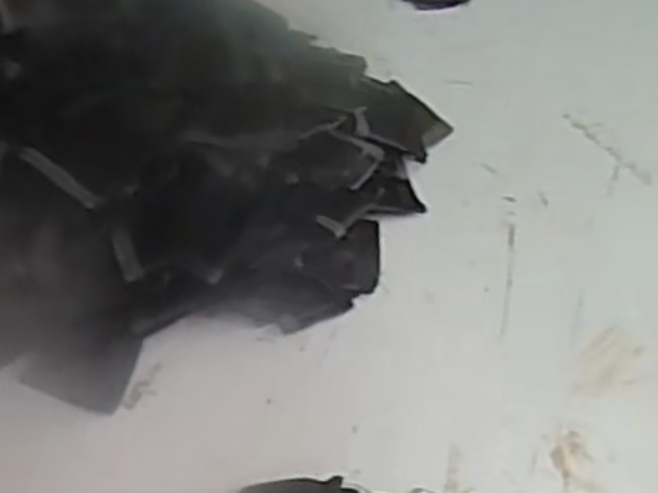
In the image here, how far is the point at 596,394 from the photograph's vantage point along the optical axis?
446mm

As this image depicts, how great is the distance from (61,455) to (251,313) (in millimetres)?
106

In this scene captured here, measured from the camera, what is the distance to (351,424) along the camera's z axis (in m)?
0.43

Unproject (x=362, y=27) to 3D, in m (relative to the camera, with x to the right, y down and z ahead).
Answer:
(0.021, -0.137, 0.583)

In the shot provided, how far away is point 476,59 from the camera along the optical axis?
573 millimetres

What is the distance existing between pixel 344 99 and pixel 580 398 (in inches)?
7.35

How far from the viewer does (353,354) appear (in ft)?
1.47

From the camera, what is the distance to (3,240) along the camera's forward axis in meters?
0.41

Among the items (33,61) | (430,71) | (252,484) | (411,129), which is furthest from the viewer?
(430,71)

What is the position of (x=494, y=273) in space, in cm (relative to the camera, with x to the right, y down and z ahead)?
(8.5, 1.4, 48.0)

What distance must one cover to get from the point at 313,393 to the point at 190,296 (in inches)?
2.85

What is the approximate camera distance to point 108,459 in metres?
0.41

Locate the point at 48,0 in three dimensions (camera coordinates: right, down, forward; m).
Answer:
(-0.140, -0.123, 0.471)

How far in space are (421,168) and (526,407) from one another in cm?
14.7

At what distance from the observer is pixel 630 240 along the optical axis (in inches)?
19.76

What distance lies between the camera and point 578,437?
17.03 inches

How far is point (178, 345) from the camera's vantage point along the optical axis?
0.44 meters

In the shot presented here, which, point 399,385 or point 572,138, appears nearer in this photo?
point 399,385

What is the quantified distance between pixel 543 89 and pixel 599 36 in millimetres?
67

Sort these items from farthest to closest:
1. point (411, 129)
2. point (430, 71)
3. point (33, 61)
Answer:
1. point (430, 71)
2. point (411, 129)
3. point (33, 61)

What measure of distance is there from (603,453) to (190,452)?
0.19m

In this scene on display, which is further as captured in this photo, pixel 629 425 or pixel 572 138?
pixel 572 138

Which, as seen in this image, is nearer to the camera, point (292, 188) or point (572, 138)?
point (292, 188)
